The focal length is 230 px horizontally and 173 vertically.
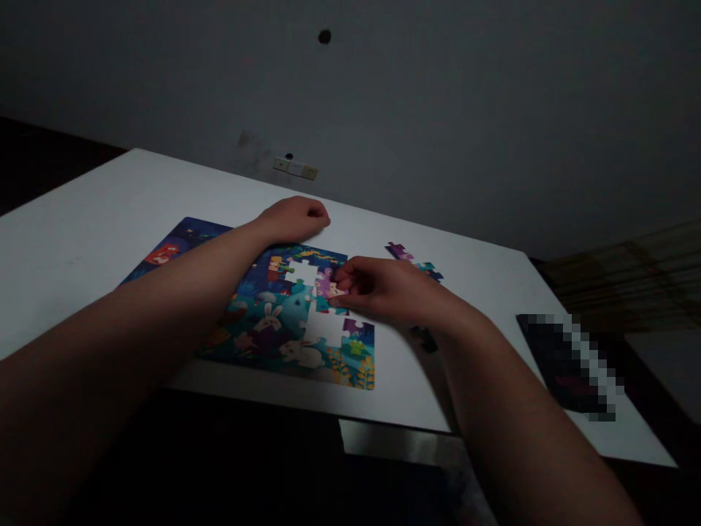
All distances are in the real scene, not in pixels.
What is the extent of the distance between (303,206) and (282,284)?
0.486ft

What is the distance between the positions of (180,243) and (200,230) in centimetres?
4.0

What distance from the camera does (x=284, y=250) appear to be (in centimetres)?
33.3

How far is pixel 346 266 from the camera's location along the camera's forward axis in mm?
300

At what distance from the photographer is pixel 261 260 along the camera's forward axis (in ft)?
0.990

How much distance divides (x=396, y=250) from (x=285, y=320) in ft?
0.874

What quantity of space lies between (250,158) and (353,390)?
4.446ft

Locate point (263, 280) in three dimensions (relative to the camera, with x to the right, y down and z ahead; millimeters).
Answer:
(-115, 31, 283)

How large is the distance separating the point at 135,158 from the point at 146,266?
0.986 feet

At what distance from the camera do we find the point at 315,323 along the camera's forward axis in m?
0.279

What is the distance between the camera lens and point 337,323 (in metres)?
0.293

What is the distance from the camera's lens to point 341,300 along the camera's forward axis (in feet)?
0.964

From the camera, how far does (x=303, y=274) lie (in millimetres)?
319

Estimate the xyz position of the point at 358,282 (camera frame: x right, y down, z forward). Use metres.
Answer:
(0.009, 0.035, 0.322)

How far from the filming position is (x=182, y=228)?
27.6 cm

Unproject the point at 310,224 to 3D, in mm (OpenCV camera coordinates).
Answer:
(-58, -74, 321)

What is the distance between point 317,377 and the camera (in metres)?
0.240

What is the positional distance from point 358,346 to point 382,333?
0.143 ft
